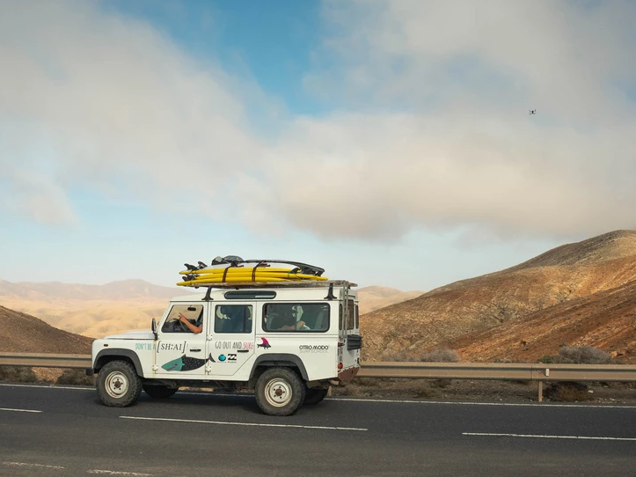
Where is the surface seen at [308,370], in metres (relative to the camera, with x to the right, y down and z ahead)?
(-0.17, 2.34, 12.13)

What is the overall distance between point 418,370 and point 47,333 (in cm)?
4324

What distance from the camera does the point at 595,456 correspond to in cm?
865

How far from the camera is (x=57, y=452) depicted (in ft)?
29.1

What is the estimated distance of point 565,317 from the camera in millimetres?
43610

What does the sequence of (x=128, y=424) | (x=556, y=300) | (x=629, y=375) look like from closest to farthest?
(x=128, y=424), (x=629, y=375), (x=556, y=300)

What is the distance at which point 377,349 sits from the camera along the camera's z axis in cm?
5717

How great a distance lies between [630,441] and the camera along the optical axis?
966 centimetres

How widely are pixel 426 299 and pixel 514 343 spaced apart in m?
27.8

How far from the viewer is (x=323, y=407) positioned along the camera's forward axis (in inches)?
528

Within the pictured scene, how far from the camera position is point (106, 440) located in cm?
976

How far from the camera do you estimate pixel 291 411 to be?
12.1m

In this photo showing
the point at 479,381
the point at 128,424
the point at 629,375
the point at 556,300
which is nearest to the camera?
the point at 128,424

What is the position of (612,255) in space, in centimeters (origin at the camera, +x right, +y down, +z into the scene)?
(3339, 199, 7918)

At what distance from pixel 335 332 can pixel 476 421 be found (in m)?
2.79

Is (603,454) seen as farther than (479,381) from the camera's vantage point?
No

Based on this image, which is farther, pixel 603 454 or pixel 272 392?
pixel 272 392

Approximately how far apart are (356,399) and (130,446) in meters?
6.64

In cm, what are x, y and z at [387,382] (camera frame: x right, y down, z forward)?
(181, 375, 1796)

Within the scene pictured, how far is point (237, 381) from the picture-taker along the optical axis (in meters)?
12.5

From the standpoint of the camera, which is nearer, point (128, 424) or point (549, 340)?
point (128, 424)

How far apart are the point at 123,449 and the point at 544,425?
21.5 ft

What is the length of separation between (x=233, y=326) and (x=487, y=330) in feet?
132
